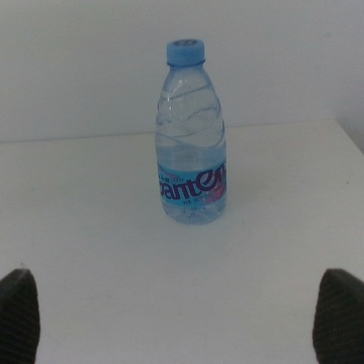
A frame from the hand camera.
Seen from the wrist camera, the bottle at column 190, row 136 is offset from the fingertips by 25 millimeters right.
